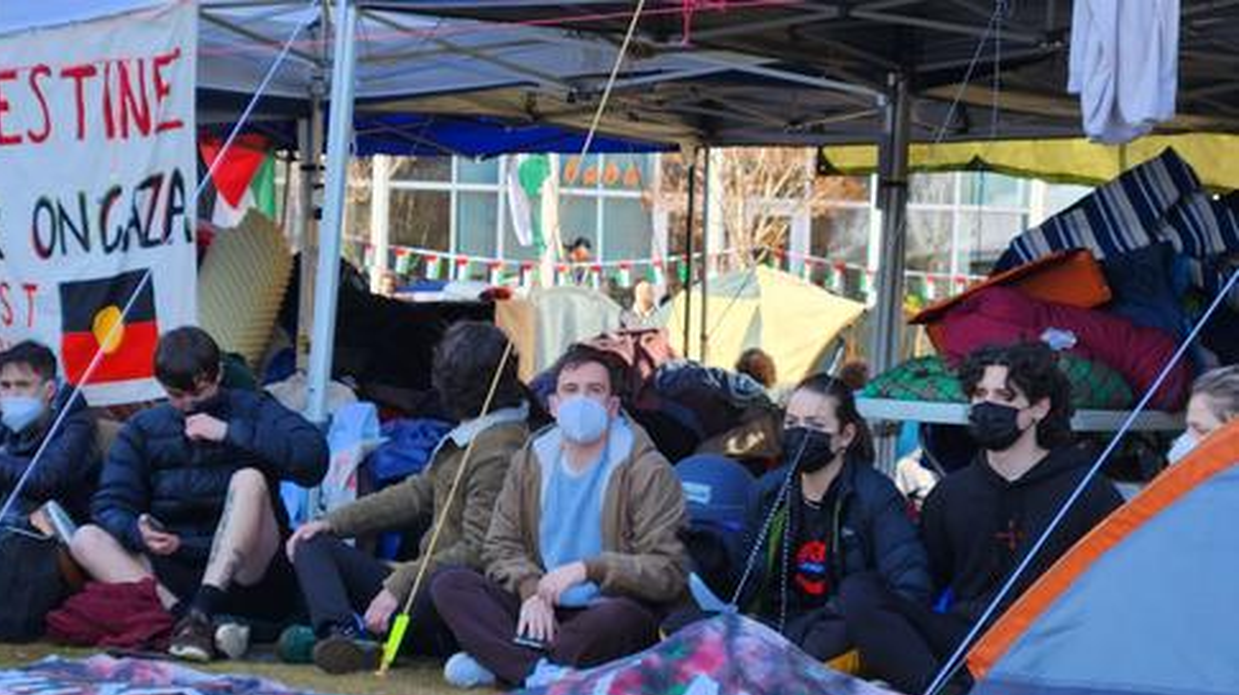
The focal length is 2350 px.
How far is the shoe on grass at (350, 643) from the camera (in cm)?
769.1
